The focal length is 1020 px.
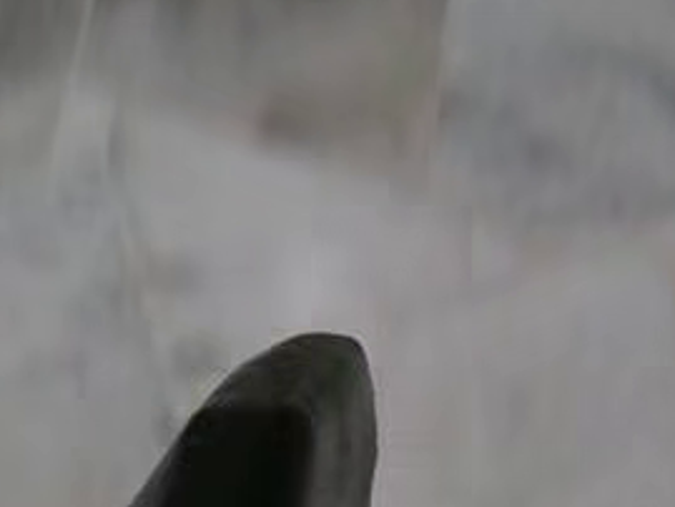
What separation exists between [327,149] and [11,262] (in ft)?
0.890

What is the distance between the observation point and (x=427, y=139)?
757 mm

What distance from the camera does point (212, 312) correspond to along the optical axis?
766 millimetres

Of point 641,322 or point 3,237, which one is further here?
point 3,237

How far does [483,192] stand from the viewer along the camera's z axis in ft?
2.384

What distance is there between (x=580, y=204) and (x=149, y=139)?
0.352 meters

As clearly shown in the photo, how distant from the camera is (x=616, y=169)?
70.0cm

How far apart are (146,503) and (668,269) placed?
0.644 m

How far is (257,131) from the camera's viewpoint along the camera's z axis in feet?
2.658

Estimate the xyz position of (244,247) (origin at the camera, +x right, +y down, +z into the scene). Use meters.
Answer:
(-0.067, -0.003, 0.777)

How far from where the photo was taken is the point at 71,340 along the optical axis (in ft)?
2.623

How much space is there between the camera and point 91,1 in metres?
0.891

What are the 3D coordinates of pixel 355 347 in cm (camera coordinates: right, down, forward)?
(0.2, 0.9, 9.6)

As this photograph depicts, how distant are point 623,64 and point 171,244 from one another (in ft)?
1.202

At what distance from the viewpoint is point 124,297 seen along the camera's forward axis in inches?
31.33

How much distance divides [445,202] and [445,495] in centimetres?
21.1

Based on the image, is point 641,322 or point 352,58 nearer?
point 641,322

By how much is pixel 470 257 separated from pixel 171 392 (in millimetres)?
240

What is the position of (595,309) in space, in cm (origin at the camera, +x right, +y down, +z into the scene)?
(17.7, 3.9, 67.4)

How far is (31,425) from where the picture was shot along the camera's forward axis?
2.583 ft

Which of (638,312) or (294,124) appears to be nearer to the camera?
(638,312)
